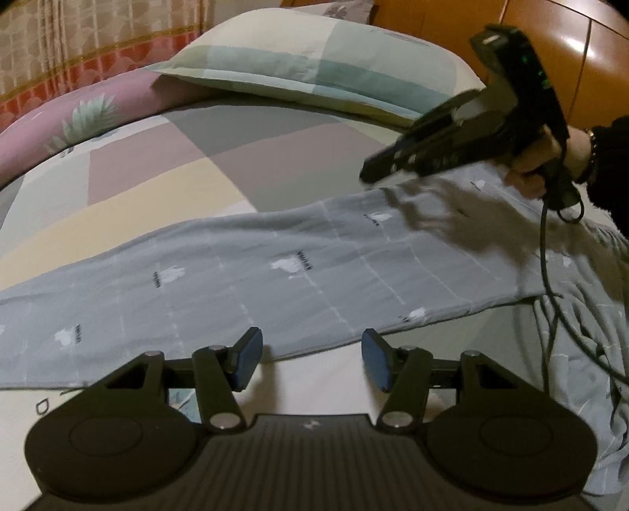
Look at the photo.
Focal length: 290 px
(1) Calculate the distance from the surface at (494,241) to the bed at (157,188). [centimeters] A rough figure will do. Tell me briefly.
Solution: Measured in 3D, the distance from the surface at (494,241) to the bed at (157,188) is 38 centimeters.
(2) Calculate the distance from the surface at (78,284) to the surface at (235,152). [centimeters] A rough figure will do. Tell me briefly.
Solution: Measured in 3D, the distance from the surface at (78,284) to the surface at (235,152) is 26 centimeters.
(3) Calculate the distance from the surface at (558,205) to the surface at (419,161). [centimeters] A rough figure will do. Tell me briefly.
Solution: Measured in 3D, the distance from the surface at (558,205) to the surface at (419,161) is 16 centimeters.
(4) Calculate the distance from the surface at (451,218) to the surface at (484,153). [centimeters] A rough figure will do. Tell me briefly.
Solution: Measured in 3D, the distance from the surface at (451,218) to the surface at (484,153) is 11 centimeters.
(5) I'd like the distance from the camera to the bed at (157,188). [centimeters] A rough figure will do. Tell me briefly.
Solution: The range from the camera to the bed at (157,188) is 30 centimeters.
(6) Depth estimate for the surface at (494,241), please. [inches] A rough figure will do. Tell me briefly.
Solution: The depth of the surface at (494,241) is 10 inches.
